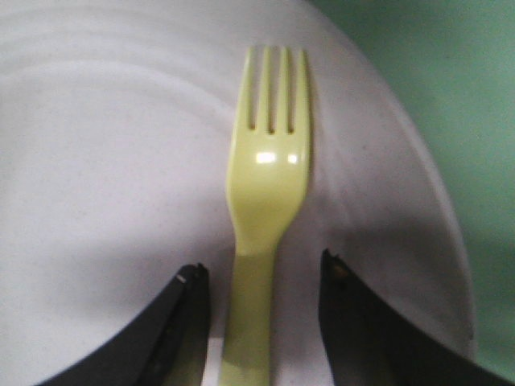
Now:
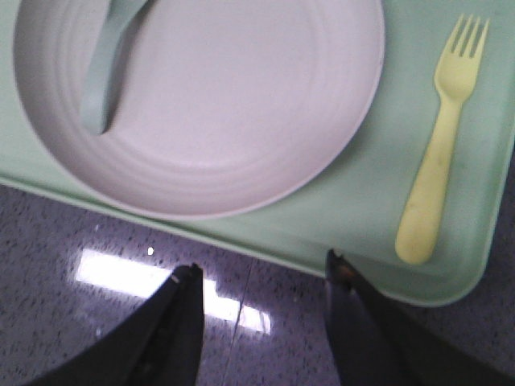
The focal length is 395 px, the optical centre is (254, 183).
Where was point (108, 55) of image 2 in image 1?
out of view
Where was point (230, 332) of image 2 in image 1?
out of view
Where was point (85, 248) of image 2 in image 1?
out of view
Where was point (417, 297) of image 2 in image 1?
out of view
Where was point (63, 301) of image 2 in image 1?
out of view
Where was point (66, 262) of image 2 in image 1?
out of view
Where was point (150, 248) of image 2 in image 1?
out of view
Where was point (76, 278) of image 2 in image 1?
out of view
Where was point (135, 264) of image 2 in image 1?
out of view
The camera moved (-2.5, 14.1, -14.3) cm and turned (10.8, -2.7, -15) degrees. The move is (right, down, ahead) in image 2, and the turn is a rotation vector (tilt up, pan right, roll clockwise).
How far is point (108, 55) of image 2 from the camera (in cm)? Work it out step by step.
Match in image 1: out of view, so can't triangulate
Depth by eye ≈ 26.9 cm
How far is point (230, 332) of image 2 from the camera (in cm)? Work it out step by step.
Match in image 1: out of view, so can't triangulate
Depth by eye ≈ 24.8 cm
